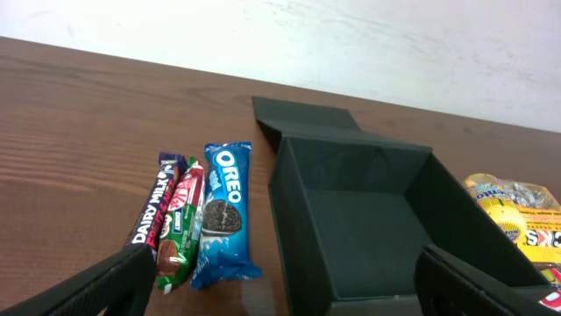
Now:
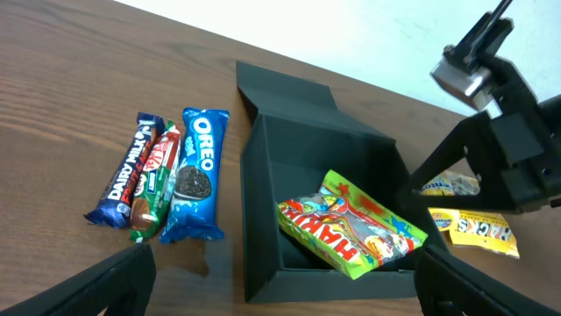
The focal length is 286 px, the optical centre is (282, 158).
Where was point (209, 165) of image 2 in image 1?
[237, 197]
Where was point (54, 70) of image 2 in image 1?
[78, 125]
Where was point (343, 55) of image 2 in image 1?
[357, 78]
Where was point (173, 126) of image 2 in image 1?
[196, 162]
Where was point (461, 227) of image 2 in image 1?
[531, 240]
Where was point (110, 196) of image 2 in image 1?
[134, 240]
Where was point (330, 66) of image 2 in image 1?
[345, 91]
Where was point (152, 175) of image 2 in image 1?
[177, 214]
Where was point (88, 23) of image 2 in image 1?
[109, 80]
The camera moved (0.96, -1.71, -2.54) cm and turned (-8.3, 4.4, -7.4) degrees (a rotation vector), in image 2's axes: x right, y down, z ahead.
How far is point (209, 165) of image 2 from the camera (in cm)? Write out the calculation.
In image 1: (237, 197)
Lens distortion: small
Corrected for the turn = (237, 197) rotated by (8.3, -4.4, 7.4) degrees = (213, 148)
Shift in y = 148 - 165 = -17 px
Pixels from centre = 148 - 158 = -10 px
Depth = (focal length * move down - pixels from centre * move ahead) / shift = (286 * (-1.71) - (-10) * (-2.54)) / (-17) = (-489.06 - 25.4) / (-17) = -514.46 / (-17) = 30.3 cm
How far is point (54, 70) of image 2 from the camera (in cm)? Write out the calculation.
In image 1: (78, 125)
Lens distortion: small
Corrected for the turn = (78, 125) rotated by (8.3, -4.4, 7.4) degrees = (44, 48)
Shift in y = 48 - 70 = -22 px
Pixels from centre = 48 - 158 = -110 px
Depth = (focal length * move down - pixels from centre * move ahead) / shift = (286 * (-1.71) - (-110) * (-2.54)) / (-22) = (-489.06 - 279.4) / (-22) = -768.46 / (-22) = 34.9 cm
